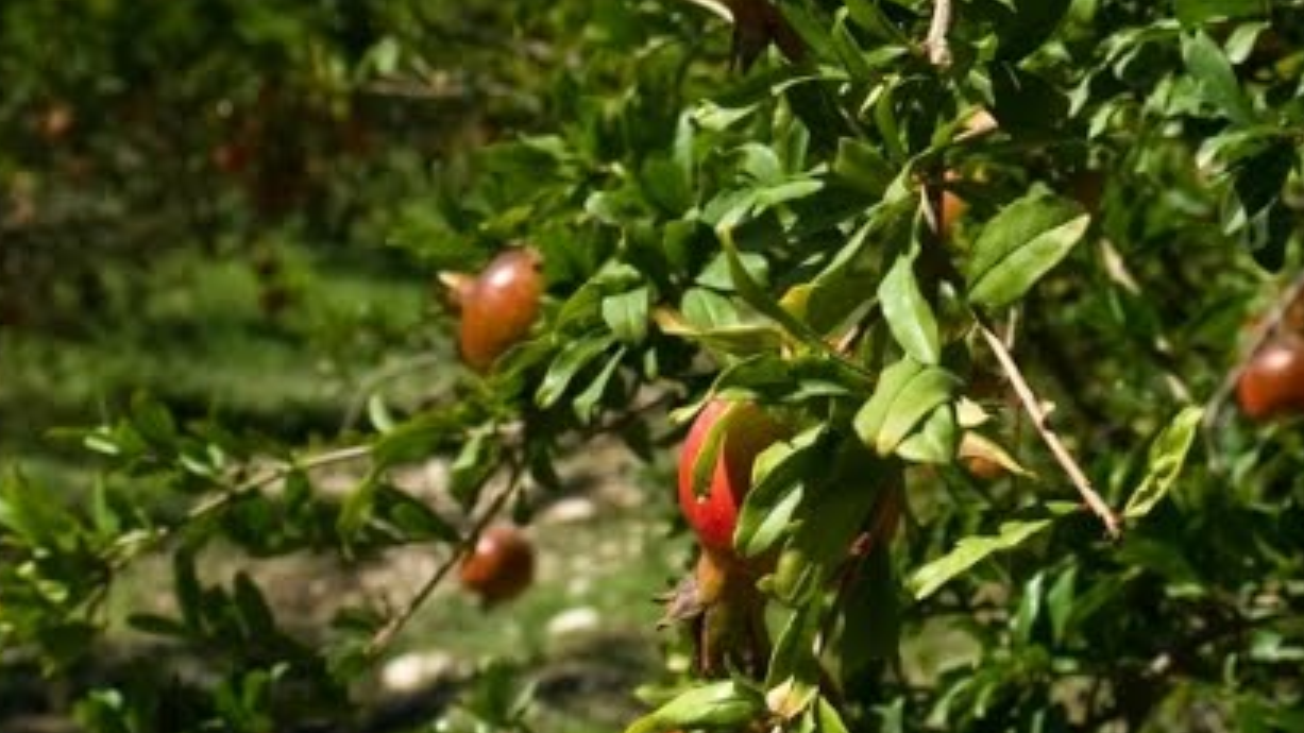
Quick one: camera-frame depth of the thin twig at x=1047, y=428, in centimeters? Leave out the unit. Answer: 130
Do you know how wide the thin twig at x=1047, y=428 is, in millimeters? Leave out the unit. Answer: 5
